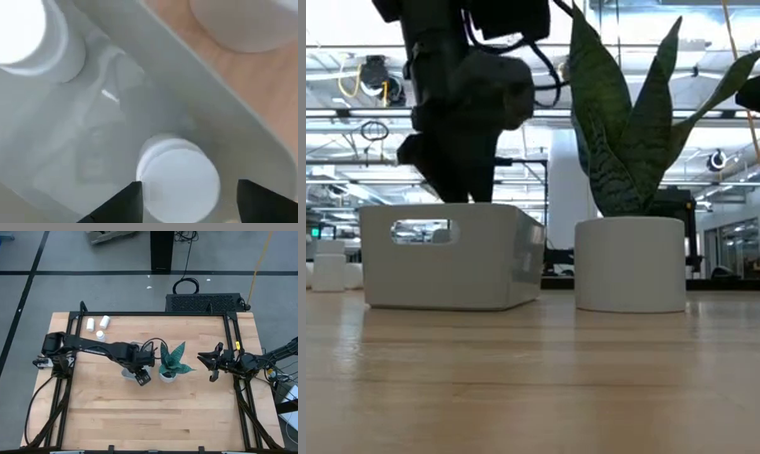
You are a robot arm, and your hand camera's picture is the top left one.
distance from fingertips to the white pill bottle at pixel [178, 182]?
roughly 0.5 centimeters
